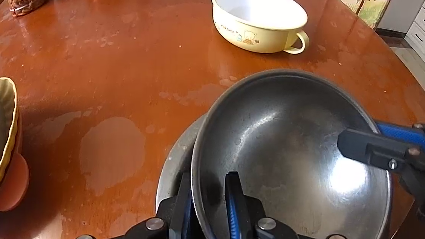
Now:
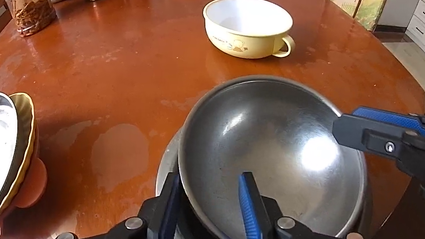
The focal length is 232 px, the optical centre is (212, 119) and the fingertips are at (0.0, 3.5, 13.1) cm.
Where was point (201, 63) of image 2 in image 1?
[203, 53]
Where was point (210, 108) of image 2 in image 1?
[232, 103]
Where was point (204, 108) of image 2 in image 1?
[227, 103]
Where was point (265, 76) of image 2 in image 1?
[295, 71]
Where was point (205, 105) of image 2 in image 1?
[228, 100]
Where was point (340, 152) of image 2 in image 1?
[366, 167]
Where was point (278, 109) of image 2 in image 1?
[306, 111]
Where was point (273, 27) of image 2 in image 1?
[287, 21]
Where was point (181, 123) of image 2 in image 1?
[186, 118]
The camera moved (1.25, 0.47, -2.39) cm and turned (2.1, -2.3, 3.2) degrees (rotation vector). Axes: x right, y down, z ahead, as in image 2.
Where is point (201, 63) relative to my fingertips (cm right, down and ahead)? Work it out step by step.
Match in image 1: (203, 53)
Lens distortion: small
Corrected for the turn = (203, 53) rotated by (-2.1, 2.3, -3.2) degrees = (209, 62)
Parallax in x = 209 − 201 = 8 px, too small to triangulate
Depth by eye ≈ 27.2 cm
Right of the camera ≈ -1.4 cm
Down from the camera ≈ -6.7 cm
From the fingertips = (right, down, depth) − fingertips = (-1.4, -6.7, 27.2) − (0.0, 3.5, 13.1) = (-1.4, -10.2, 14.1) cm
Between the fingers? no
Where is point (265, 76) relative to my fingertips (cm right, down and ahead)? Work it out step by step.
Match in image 1: (295, 71)
Lens distortion: too large to triangulate
Depth by eye ≈ 15.3 cm
Right of the camera = (x − centre x) × depth / focal length = (265 − 212) × 15.3 / 232 = 3.5 cm
Down from the camera = (y − centre y) × depth / focal length = (76 − 119) × 15.3 / 232 = -2.8 cm
From the fingertips = (right, down, depth) − fingertips = (3.5, -2.8, 15.3) − (0.0, 3.5, 13.1) = (3.5, -6.3, 2.2) cm
Between the fingers? no
